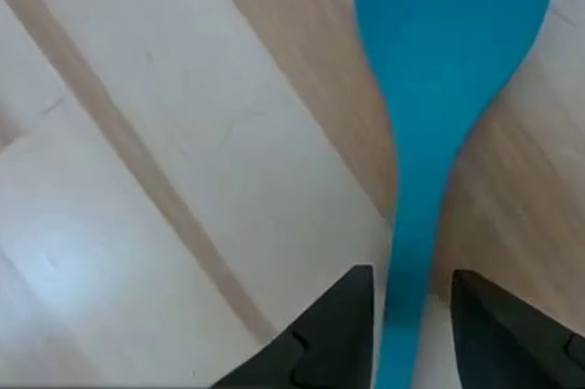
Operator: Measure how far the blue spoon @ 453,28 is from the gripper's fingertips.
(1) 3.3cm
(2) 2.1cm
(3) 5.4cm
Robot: 3
